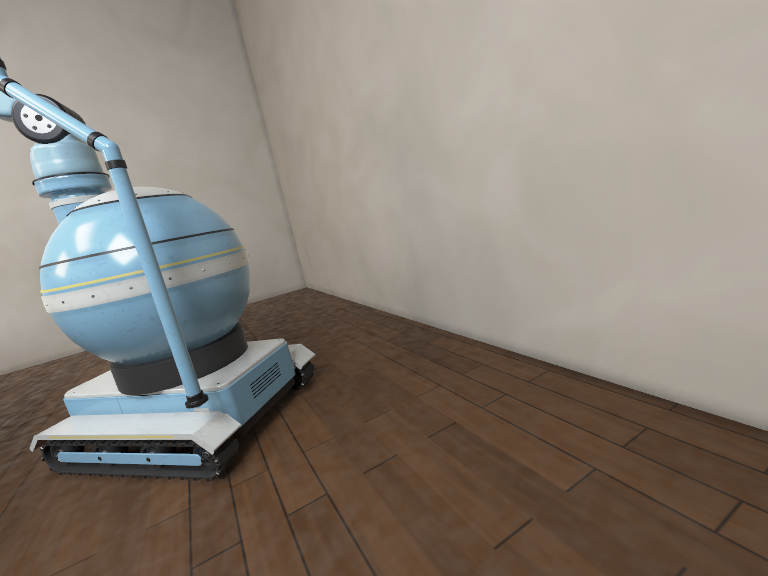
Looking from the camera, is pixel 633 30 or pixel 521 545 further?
pixel 633 30

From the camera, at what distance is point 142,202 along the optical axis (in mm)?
966

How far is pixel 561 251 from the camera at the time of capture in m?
1.012

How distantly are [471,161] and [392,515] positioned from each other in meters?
1.017

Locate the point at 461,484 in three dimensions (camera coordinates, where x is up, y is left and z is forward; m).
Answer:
(-0.397, -0.157, 0.751)

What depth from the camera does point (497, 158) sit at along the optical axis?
111.3cm

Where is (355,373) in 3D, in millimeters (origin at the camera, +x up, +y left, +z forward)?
(-316, 105, 1375)

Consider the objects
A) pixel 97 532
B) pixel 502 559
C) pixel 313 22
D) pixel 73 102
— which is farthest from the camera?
pixel 73 102

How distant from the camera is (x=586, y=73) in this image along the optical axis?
831 millimetres

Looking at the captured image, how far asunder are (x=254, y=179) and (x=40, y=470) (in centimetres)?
248.2

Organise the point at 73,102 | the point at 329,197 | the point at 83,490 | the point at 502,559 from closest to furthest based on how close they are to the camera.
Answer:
the point at 502,559 → the point at 83,490 → the point at 329,197 → the point at 73,102

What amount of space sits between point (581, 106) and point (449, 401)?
2.677 feet

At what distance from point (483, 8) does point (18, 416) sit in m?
2.412

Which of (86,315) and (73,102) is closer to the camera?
(86,315)

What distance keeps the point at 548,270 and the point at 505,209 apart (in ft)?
0.746

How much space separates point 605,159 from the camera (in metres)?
0.847

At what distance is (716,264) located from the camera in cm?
72.2

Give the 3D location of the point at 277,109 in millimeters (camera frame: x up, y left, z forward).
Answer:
(1326, 791, 2762)

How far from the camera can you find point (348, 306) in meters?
2.396

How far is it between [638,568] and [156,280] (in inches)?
39.68

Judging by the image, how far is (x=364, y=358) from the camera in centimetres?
149.7

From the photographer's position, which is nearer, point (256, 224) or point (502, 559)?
point (502, 559)

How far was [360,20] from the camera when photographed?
1.528 metres
